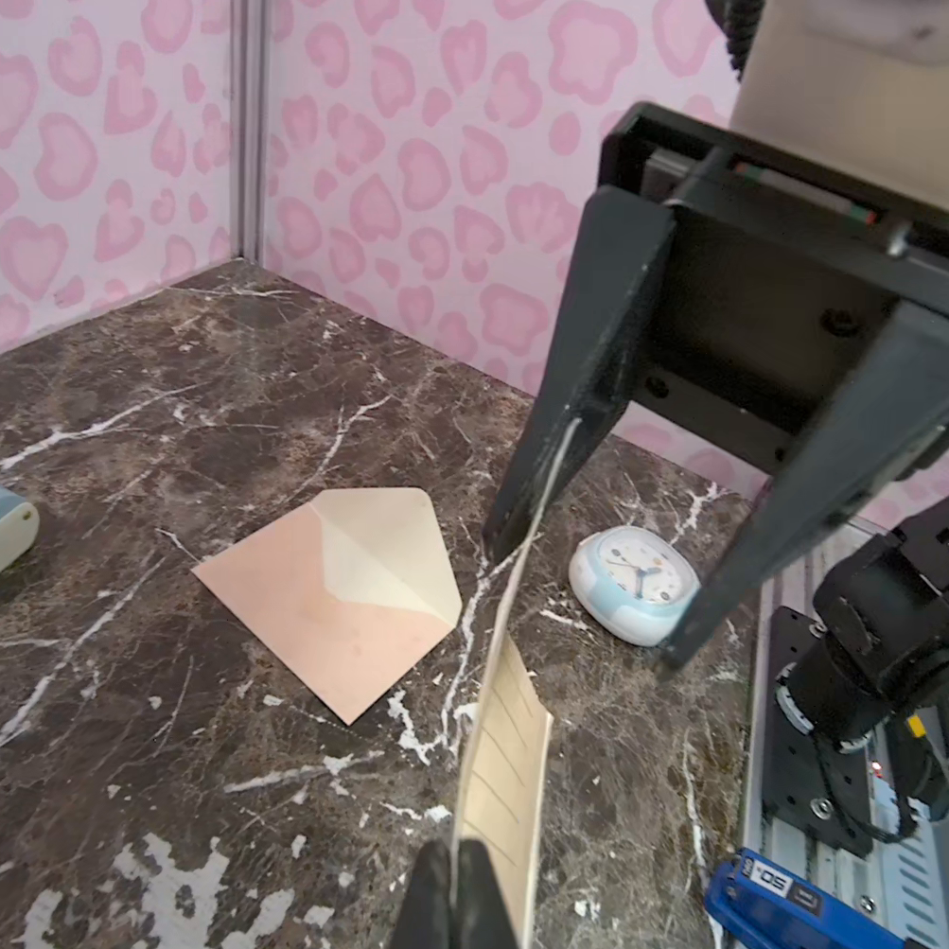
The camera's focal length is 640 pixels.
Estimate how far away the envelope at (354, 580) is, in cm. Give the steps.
Physical size: about 15.8 cm
Endpoints: (290, 512), (424, 654)
Size in the image = sqrt((424 - 290)^2 + (654 - 512)^2) = 195 px
Depth = focal length * physical size / size in the image = 640 * 15.8 / 195 = 51.9 cm
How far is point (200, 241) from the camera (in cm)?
79.9
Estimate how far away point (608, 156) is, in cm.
15.3
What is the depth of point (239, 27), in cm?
70.9
